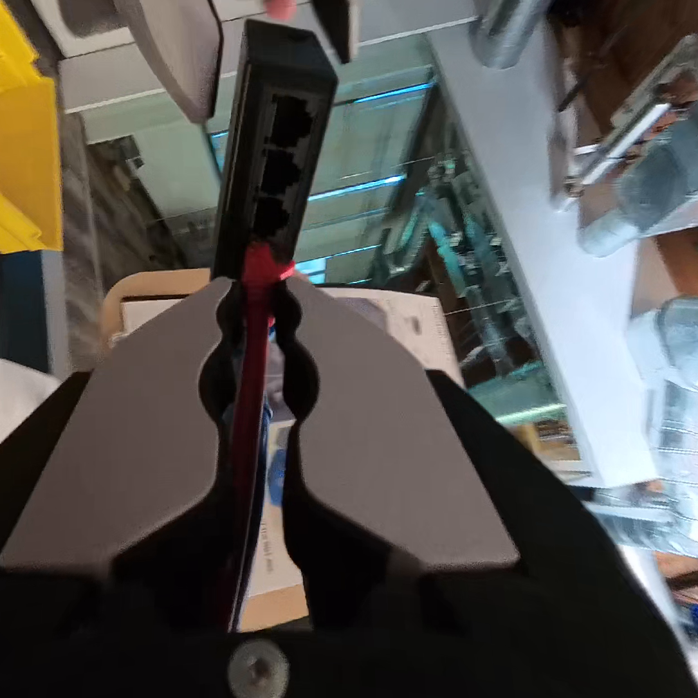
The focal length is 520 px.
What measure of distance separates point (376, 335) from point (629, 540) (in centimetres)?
338.2

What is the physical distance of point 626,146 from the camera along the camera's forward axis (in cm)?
258.9

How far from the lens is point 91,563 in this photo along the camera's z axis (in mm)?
62

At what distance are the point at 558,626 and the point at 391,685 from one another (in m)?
0.022

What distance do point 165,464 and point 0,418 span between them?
500mm

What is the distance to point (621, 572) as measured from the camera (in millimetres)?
72

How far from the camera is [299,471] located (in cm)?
7.7

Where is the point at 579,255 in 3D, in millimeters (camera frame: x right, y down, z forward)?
(1240, -552, 3155)

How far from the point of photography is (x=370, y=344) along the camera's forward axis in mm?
105

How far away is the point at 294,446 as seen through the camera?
3.19 inches

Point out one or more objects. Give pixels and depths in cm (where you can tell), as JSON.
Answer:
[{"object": "red cord", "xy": [250, 370]}, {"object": "black switch", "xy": [277, 150], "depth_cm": 13.2}]

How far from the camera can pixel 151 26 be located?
12.1 centimetres

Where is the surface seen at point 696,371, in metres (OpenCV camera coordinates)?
(1.526, 0.078, 2.683)

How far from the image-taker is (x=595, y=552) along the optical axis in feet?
0.242
